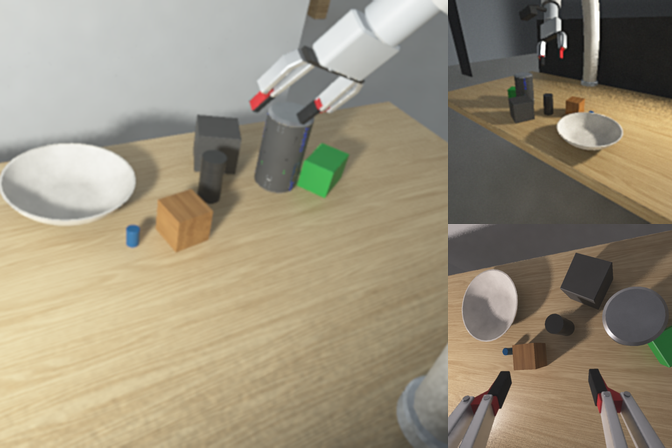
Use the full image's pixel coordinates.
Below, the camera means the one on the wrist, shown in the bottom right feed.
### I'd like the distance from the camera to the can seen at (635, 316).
Approximately 15.9 centimetres.

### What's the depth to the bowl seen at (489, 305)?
About 39.1 centimetres from the camera.

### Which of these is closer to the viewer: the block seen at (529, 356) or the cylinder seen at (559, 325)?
Pretty sure it's the cylinder.

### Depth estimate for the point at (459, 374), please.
Estimated at 42.3 centimetres.

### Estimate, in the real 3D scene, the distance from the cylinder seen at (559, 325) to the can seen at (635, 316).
Roughly 12.0 centimetres in a straight line.

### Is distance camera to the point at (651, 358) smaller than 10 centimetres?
Nope.

